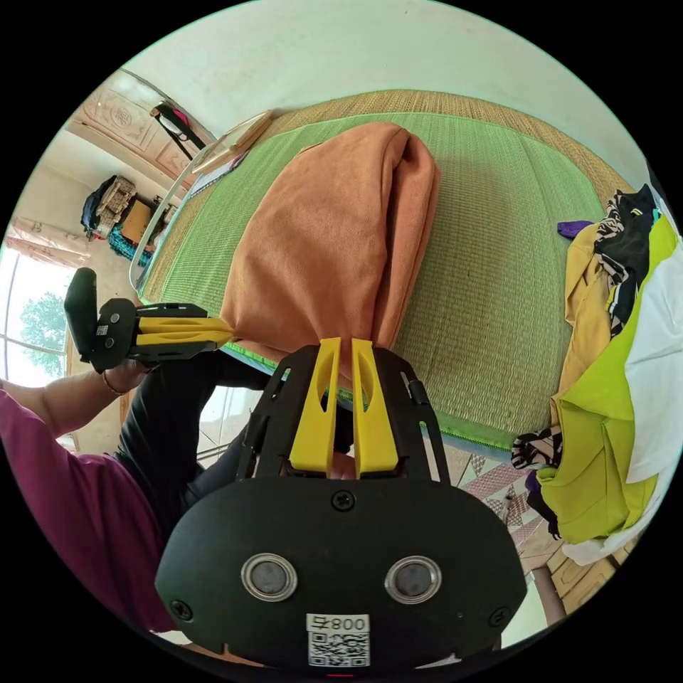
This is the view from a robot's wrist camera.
true distance the spot at [487, 334] to the spot at [371, 222]: 0.200 m
the spot at [487, 279] observed depth: 0.224 m
the spot at [267, 288] to the spot at [234, 285] straight line: 0.064 m
the spot at [371, 222] camera range: 0.205 m
closer: the spot at [267, 288] or the spot at [249, 178]: The spot at [267, 288]
the spot at [487, 334] range from camera: 0.215 m
distance from camera to the spot at [234, 285]: 0.247 m
depth at the spot at [503, 400]: 0.194 m
